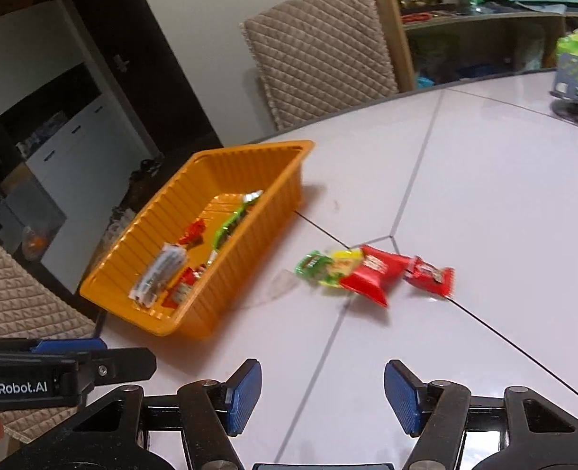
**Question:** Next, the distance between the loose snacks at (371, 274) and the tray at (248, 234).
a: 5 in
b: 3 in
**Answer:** a

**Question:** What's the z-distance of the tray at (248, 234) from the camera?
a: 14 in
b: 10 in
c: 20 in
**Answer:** a

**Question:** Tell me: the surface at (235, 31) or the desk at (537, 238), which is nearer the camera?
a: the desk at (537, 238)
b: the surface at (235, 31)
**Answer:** a

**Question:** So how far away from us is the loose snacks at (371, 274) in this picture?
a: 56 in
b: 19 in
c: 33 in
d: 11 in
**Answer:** d

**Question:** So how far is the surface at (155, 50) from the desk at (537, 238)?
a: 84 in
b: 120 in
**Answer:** b

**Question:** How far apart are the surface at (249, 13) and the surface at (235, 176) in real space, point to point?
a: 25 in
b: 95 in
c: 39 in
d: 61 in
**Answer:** c

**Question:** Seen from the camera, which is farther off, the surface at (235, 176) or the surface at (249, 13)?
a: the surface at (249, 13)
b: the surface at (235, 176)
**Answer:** a

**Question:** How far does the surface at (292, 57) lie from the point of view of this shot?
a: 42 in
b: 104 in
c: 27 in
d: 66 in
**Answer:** a

